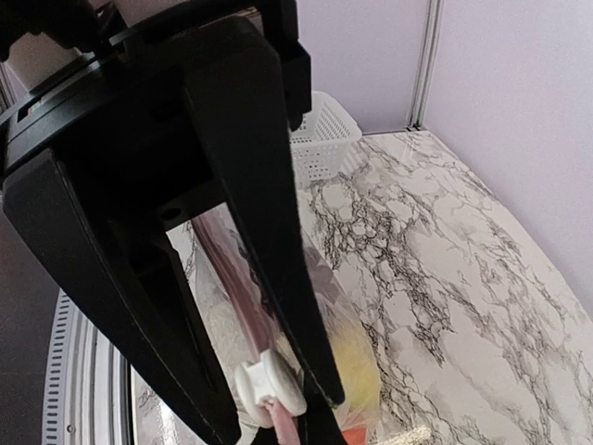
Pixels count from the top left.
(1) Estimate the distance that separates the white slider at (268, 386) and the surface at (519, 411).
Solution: It's about 16.4 inches.
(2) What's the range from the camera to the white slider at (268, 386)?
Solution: Roughly 3.0 inches.
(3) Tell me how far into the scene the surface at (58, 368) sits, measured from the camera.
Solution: Depth: 13.0 inches.
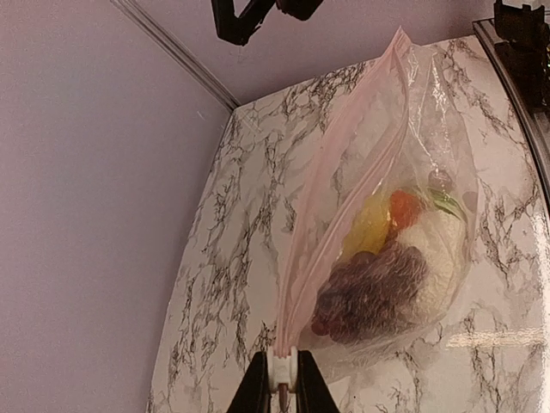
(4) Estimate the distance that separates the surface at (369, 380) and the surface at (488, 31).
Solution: It's about 27.8 inches.
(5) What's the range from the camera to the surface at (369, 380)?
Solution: Roughly 12.4 inches.
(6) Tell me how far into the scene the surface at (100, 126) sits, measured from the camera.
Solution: Depth: 21.1 inches.
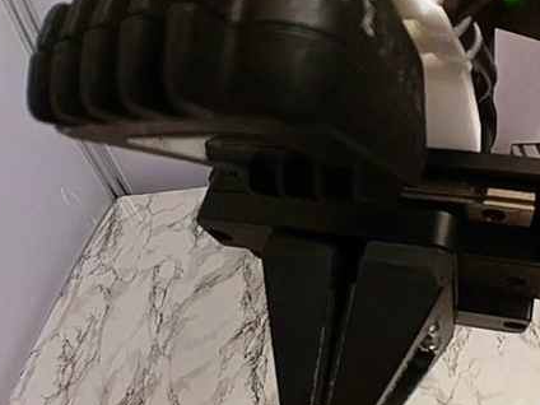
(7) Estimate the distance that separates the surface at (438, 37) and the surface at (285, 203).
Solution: It's about 2.4 inches.
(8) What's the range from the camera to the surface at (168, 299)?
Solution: Roughly 22.2 inches.
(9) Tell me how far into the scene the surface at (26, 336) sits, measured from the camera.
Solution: Depth: 22.8 inches.
